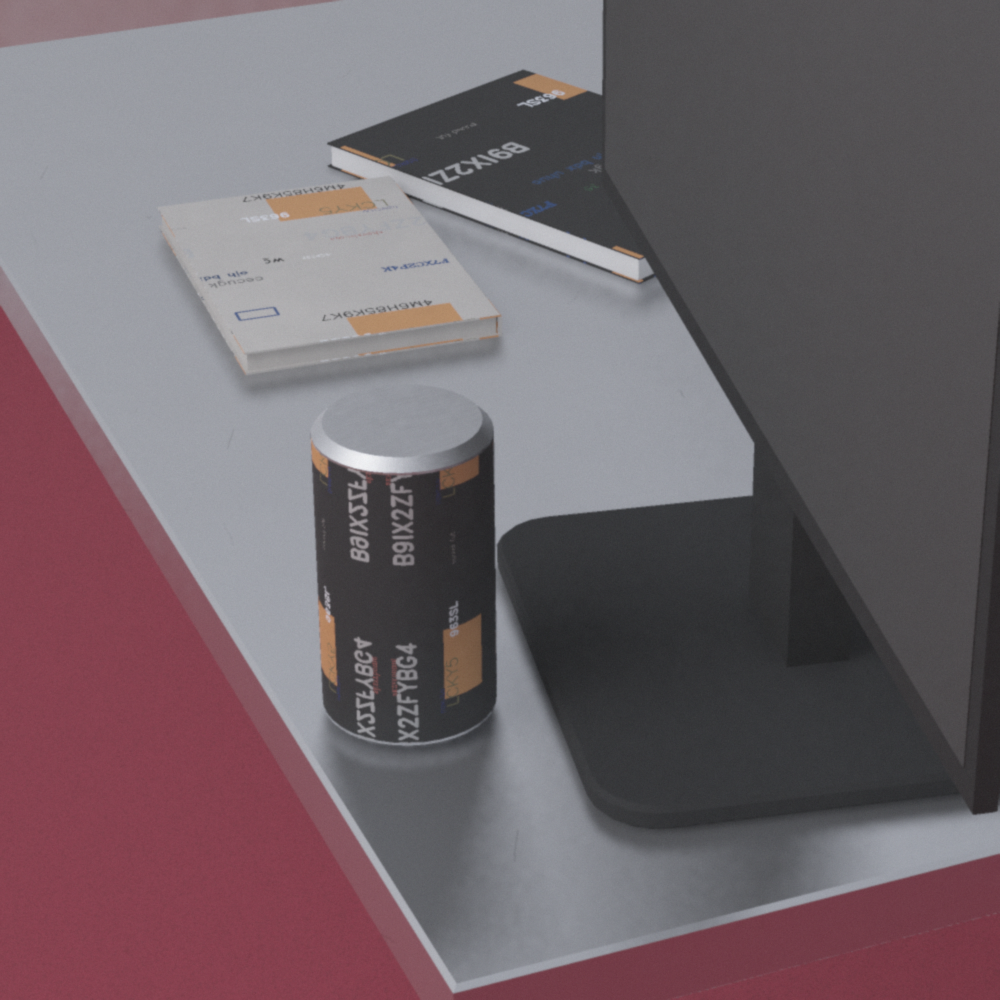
Question: how far is it the monitor located at <849, 401> to the book located at <325, 275>
Use metres. Return JSON.
Answer: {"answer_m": 0.52}

Question: how far is it the can located at <406, 564> to the point at <44, 27>
Use metres. Return JSON.
Answer: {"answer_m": 2.64}

Question: how far is it the point at <696, 325> to the point at <810, 555>
Use metres. Return JSON.
Answer: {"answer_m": 0.12}

Question: how far is it the point at <666, 49> to the point at <435, 122>
Use metres. Return JSON.
Answer: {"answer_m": 0.45}

Question: how far is it the point at <20, 590> to the point at <531, 222>
Use metres. Return JSON.
Answer: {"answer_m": 1.51}

Question: Depth of the point at <435, 122> from the viewer, in metres? Return JSON.
Answer: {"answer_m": 1.62}

Question: Give me the depth of the can located at <406, 564>. Use metres. Return JSON.
Answer: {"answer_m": 1.06}

